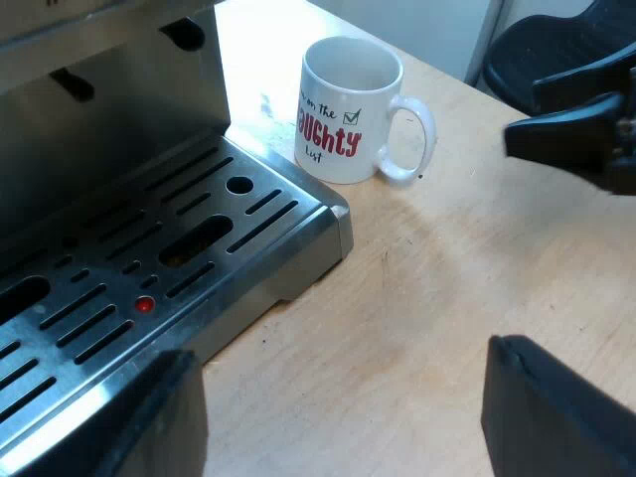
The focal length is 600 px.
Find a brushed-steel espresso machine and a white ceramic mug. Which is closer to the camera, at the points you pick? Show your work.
Brushed-steel espresso machine: at (151, 238), depth ≈ 38.0 cm
White ceramic mug: at (350, 101), depth ≈ 45.4 cm
Comparison: 38.0 < 45.4
Closer to the camera: brushed-steel espresso machine
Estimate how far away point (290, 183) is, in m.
0.429
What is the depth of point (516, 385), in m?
0.102
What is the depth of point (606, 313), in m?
0.460
